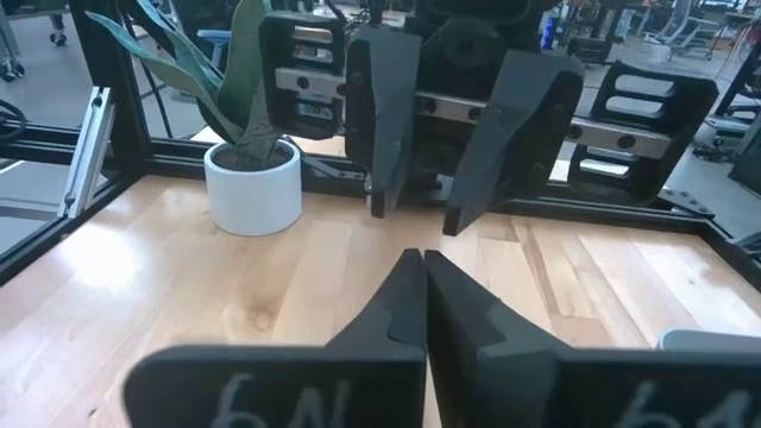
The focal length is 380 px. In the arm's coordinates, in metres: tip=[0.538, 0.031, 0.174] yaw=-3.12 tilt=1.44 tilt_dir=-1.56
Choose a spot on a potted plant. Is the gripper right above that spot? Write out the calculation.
Potted plant: pixel (252, 164)
Going straight down, the gripper lands: below the image
Gap right in the image ≈ -0.137 m
Gap up in the image ≈ 0.286 m
Image right, in the arm's axes = (cos(yaw), sin(yaw)) = (cos(-3.12), sin(-3.12)) = (-1.000, -0.022)
Image up, in the arm's axes = (-sin(yaw), cos(yaw)) = (0.022, -1.000)
Move = gap right × image right + gap up × image up = -0.137 × (-1.000, -0.022) + 0.286 × (0.022, -1.000) = (0.143, -0.283) m
New position = tip + move = (0.538, 0.031) + (0.143, -0.283) = (0.681, -0.252) m
Length of the move = √(0.143² + (-0.283)²) = 0.317 m
Lined up (within 0.02 m)? 0.317 ≥ 0.02, so no
